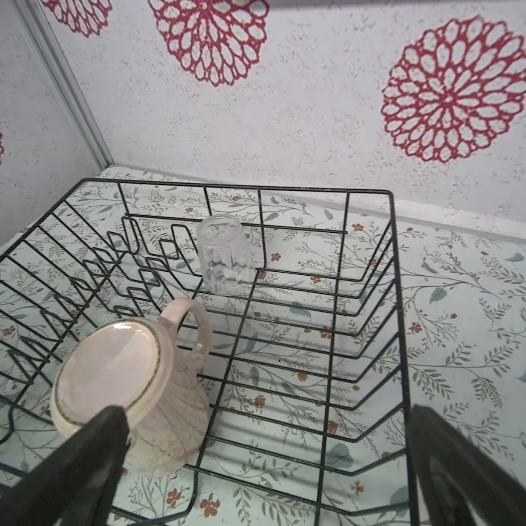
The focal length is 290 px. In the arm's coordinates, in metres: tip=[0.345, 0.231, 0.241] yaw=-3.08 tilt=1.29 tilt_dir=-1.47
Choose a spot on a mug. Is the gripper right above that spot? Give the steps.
Mug: at (127, 367)
Spot straight below the gripper: (302, 525)
Error right in the picture ≈ -0.107 m
Error up in the picture ≈ 0.065 m
Picture right, in the arm's axes = (cos(yaw), sin(yaw)) = (cos(-3.08), sin(-3.08)) = (-0.998, -0.062)
Picture up, in the arm's axes = (-sin(yaw), cos(yaw)) = (0.062, -0.998)
Move = error right · picture right + error up · picture up = -0.107 · (-0.998, -0.062) + 0.065 · (0.062, -0.998) = (0.111, -0.058) m
New position = tip + move = (0.345, 0.231) + (0.111, -0.058) = (0.456, 0.173) m
Distance to move = √(0.111² + (-0.058)²) = 0.125 m
Lined up (within 0.02 m)? 0.125 ≥ 0.02, so no
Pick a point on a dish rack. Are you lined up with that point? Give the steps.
Dish rack: at (303, 377)
Spot straight below the gripper: (302, 525)
Error right in the picture ≈ 0.011 m
Error up in the picture ≈ 0.120 m
Picture right, in the arm's axes = (cos(yaw), sin(yaw)) = (cos(-3.08), sin(-3.08)) = (-0.998, -0.062)
Picture up, in the arm's axes = (-sin(yaw), cos(yaw)) = (0.062, -0.998)
Move = error right · picture right + error up · picture up = 0.011 · (-0.998, -0.062) + 0.120 · (0.062, -0.998) = (-0.004, -0.120) m
New position = tip + move = (0.345, 0.231) + (-0.004, -0.120) = (0.341, 0.111) m
Distance to move = √((-0.004)² + (-0.120)²) = 0.120 m
Lined up (within 0.02 m)? 0.120 ≥ 0.02, so no
